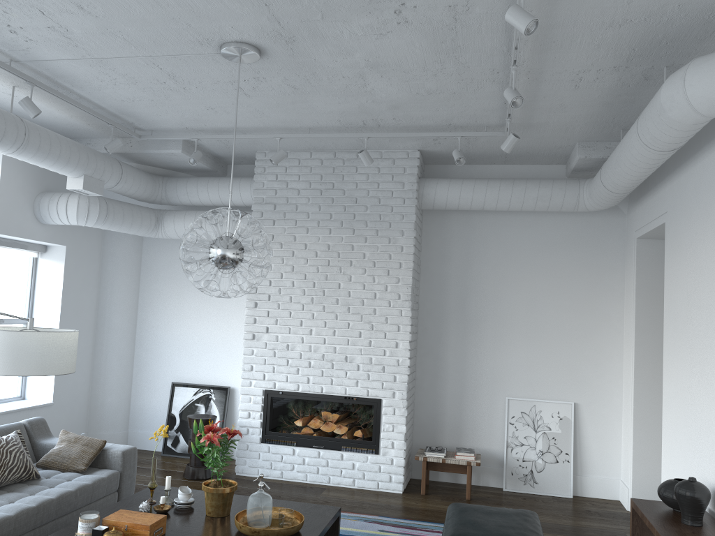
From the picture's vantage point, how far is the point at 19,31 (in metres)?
3.76

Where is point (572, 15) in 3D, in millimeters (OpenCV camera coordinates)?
(1117, -1312, 3210)

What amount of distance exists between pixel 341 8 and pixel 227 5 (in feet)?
2.01

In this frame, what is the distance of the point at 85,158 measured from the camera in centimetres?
537

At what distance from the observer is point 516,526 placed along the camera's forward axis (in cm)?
349

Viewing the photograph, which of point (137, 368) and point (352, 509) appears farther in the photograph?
point (137, 368)

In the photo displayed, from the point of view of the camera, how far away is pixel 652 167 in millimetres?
4131

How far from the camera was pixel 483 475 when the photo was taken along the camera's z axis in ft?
20.0

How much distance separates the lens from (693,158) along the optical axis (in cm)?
410

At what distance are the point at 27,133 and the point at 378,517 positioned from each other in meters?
4.03

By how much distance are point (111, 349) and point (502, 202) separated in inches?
175

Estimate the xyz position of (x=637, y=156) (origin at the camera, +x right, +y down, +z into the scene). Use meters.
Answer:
(1.81, -0.72, 4.00)

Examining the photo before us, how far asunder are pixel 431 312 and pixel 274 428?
1.94 meters

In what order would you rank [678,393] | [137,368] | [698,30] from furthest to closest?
[137,368], [678,393], [698,30]

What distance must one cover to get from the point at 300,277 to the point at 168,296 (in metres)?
1.84

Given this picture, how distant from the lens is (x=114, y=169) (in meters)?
5.79

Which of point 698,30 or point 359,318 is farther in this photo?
point 359,318

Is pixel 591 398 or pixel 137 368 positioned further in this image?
pixel 137 368

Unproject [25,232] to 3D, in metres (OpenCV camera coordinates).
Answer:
(-3.07, -0.33, 5.73)

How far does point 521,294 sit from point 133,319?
4250 millimetres

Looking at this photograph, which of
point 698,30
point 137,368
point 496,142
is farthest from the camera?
point 137,368

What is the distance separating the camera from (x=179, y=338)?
272 inches

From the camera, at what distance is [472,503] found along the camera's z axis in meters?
5.50
